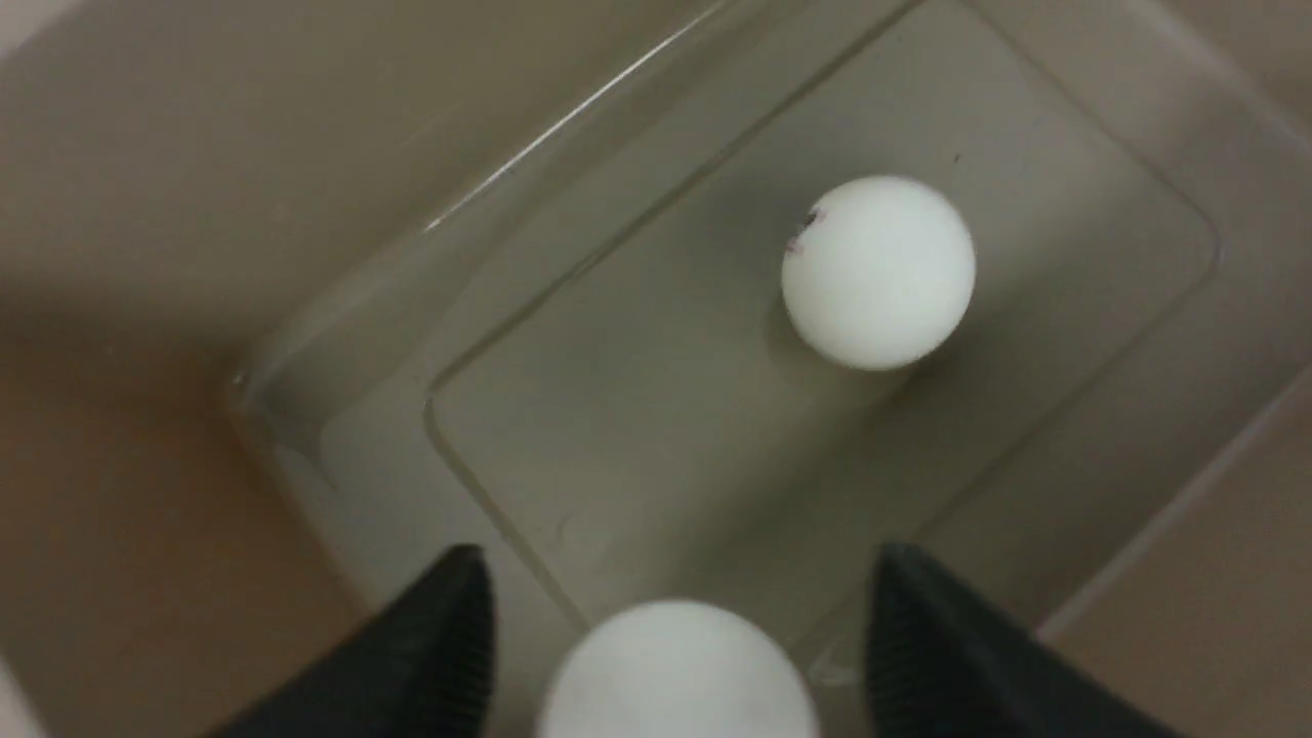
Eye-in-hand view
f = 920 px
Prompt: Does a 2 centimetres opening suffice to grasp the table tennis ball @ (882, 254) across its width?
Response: Nope

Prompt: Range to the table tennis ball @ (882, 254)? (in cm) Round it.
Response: Roughly 19 centimetres

